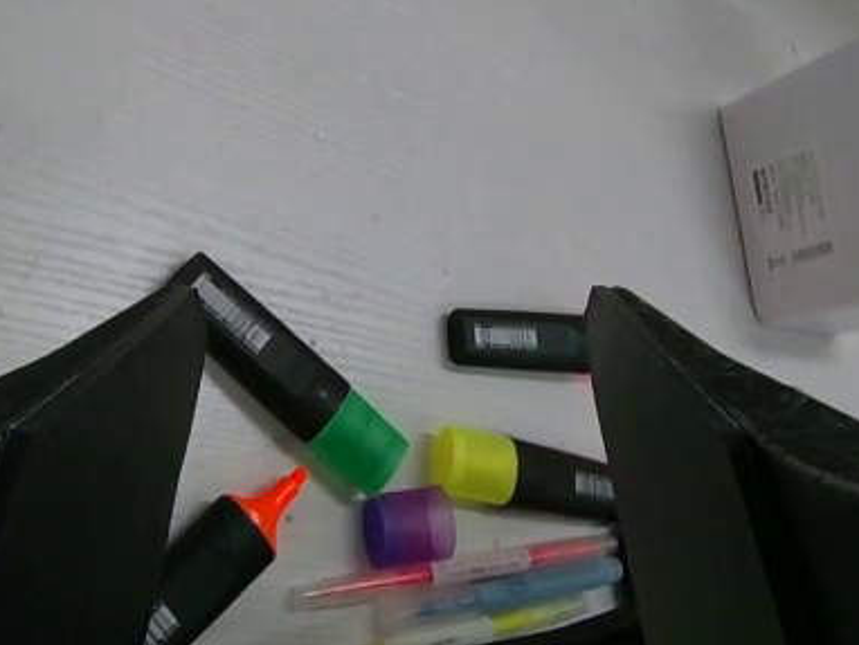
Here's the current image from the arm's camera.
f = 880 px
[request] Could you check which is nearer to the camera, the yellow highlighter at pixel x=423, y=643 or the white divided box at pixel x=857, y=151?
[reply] The yellow highlighter is closest.
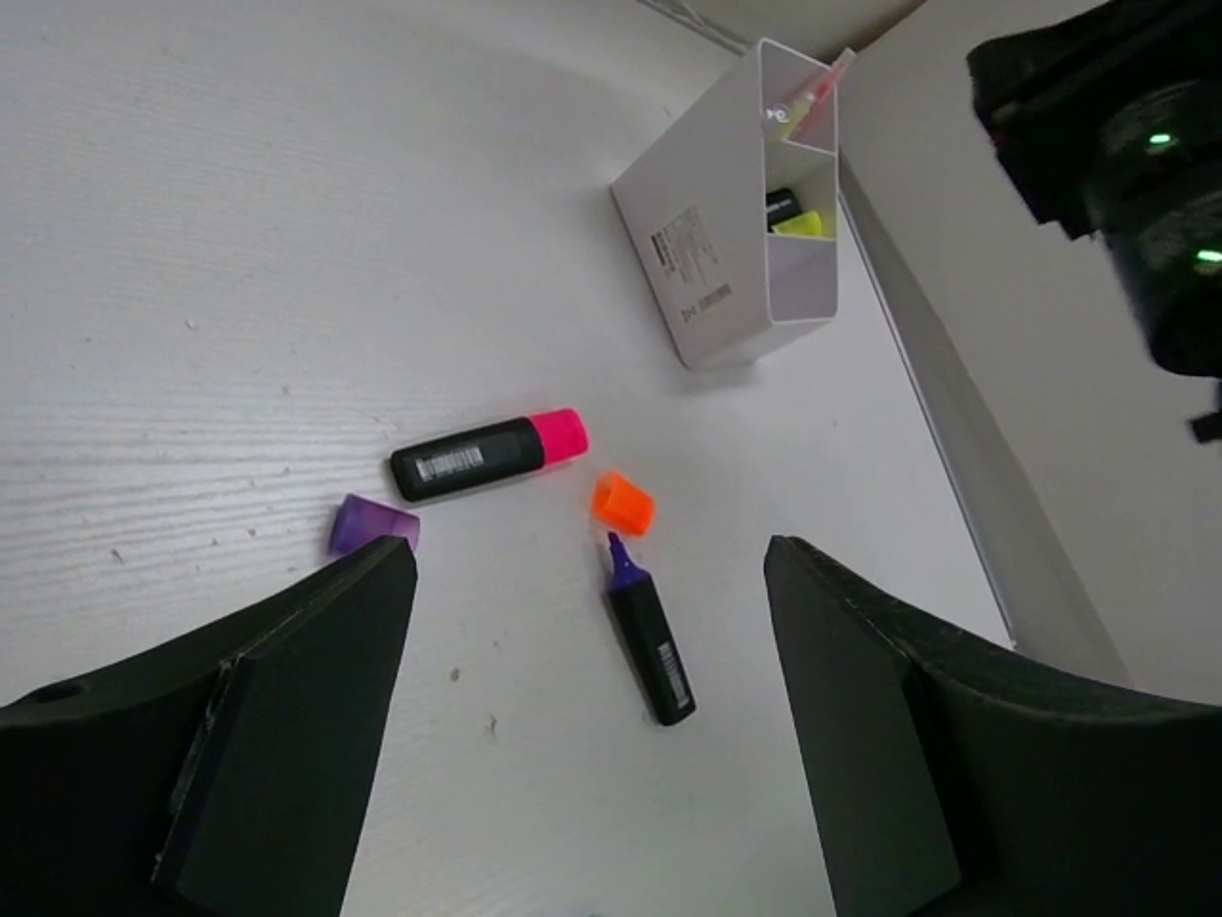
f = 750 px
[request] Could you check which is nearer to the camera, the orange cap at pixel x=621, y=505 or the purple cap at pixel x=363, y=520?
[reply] The purple cap is closest.
